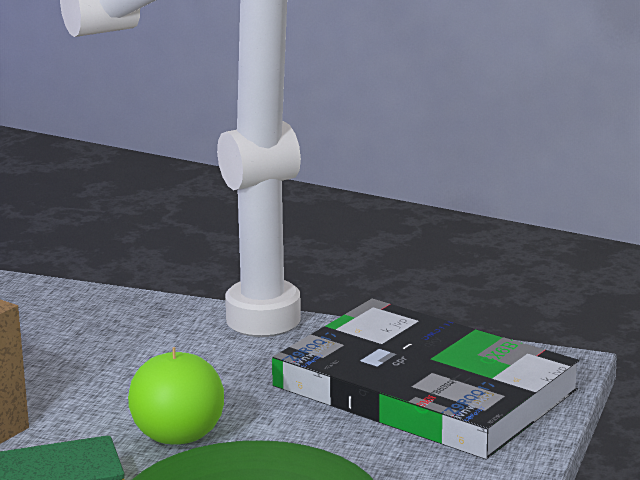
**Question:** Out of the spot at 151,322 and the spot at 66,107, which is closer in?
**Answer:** spot at 151,322

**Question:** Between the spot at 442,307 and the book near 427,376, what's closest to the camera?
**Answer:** book near 427,376

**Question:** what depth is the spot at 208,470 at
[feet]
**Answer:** 4.6

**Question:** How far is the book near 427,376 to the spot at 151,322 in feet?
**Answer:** 1.1

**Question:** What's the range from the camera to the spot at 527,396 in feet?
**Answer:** 4.9

